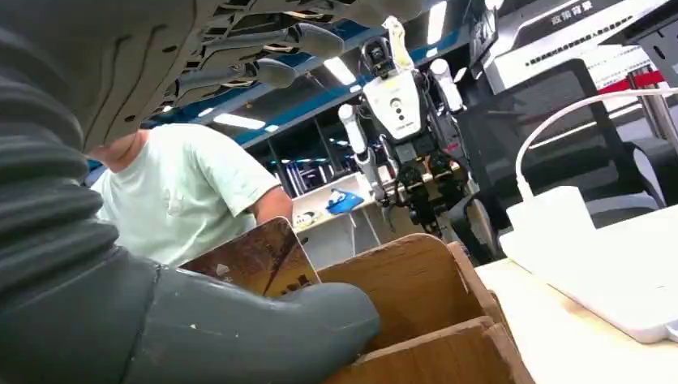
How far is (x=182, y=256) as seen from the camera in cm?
87.2

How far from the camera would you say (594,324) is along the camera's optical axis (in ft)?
0.76

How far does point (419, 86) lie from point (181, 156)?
1697 millimetres

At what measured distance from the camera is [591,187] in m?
1.17

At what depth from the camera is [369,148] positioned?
2.32 m

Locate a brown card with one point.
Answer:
(253, 261)

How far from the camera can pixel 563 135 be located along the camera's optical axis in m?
1.22

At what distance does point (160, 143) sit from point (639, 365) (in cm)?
96.8

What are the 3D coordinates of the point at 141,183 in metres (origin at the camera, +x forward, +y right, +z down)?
(0.887, -0.499, -0.022)

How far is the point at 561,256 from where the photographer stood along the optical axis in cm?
26.9

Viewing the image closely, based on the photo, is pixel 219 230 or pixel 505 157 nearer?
pixel 219 230

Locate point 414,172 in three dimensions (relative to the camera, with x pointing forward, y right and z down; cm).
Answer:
(226.8, 48.8, -12.6)

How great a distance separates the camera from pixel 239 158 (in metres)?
0.87

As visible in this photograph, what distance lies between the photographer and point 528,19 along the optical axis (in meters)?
5.09

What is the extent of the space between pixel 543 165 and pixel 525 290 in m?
1.13

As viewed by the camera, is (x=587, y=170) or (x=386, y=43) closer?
(x=587, y=170)

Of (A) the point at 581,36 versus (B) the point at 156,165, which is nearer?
(B) the point at 156,165

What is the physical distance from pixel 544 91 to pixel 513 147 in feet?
0.74
